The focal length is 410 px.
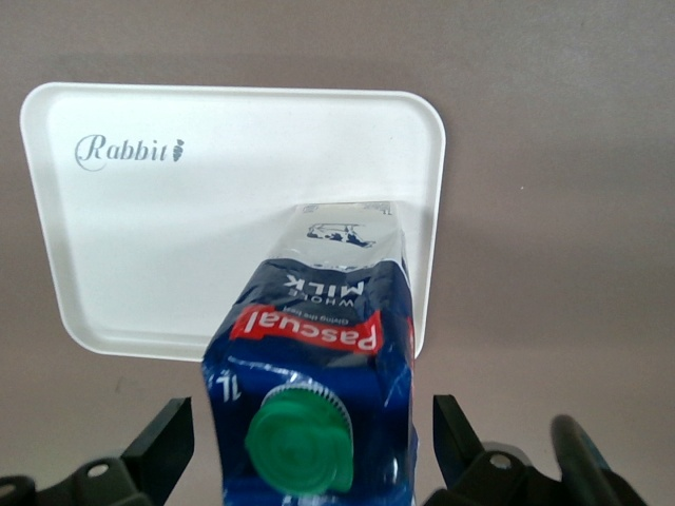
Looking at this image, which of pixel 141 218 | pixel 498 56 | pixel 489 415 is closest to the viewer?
pixel 498 56

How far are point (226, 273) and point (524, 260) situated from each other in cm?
23.3

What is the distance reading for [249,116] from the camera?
0.939 feet

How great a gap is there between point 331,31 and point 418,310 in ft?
0.696

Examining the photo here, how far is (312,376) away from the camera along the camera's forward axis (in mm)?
121

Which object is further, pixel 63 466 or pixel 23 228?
pixel 63 466

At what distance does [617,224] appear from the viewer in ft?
0.971

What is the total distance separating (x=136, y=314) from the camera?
34.7 centimetres

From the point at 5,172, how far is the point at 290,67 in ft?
0.787

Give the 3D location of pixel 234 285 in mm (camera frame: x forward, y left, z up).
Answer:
(329, 85, -25)

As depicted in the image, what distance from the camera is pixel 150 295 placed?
0.339 m

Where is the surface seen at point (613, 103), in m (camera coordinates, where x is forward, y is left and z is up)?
(0.271, -0.183, 0.101)

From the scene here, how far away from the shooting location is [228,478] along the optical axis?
13.5 centimetres

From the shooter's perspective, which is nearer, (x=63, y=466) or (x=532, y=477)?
(x=532, y=477)

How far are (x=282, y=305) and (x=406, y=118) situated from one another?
7.10 inches

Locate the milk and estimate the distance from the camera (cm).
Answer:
[316,349], 12.9 cm

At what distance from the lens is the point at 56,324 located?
0.359m

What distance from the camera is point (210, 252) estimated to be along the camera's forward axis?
322 mm
